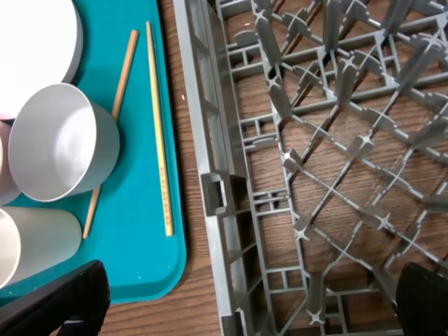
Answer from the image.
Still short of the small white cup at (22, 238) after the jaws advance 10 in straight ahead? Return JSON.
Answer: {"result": false}
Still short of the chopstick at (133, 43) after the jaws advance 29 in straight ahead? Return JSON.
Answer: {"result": false}
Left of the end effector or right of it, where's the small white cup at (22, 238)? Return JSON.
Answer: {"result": "left"}
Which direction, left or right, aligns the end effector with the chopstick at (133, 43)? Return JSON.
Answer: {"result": "left"}
